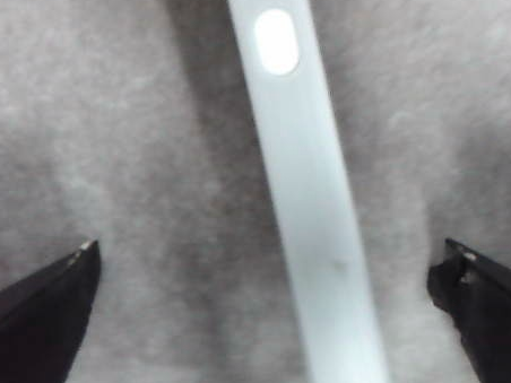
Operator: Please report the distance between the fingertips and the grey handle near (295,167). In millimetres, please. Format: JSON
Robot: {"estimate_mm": 26}
